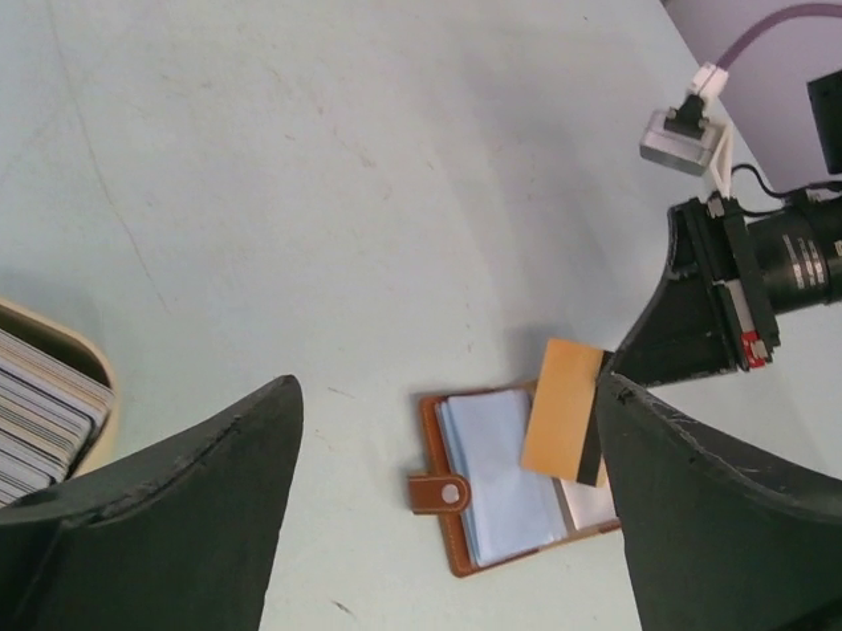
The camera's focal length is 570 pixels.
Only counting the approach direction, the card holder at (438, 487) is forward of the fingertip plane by 5 centimeters.
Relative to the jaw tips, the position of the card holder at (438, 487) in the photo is lower.
